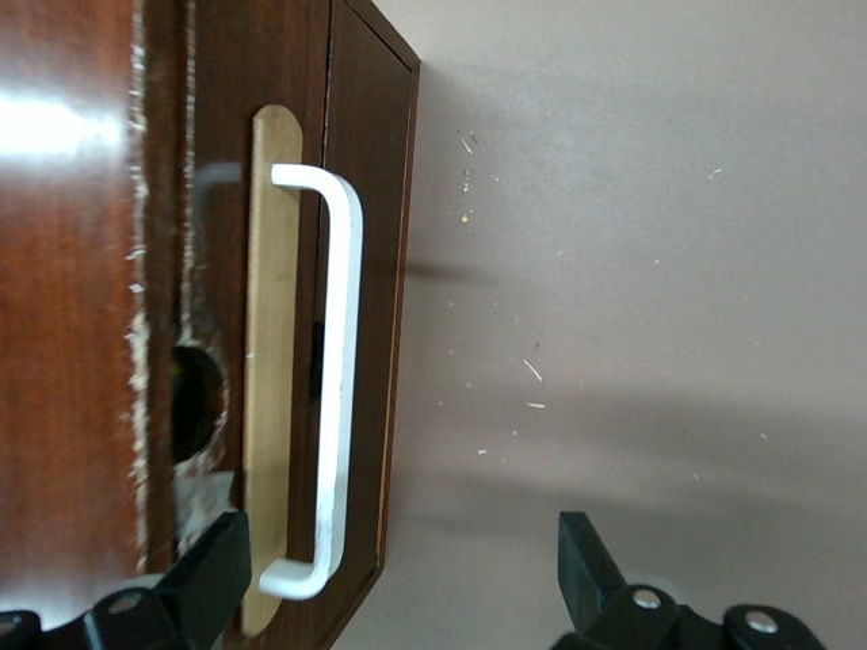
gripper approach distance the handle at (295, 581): 2.4 centimetres
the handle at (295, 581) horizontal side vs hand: left
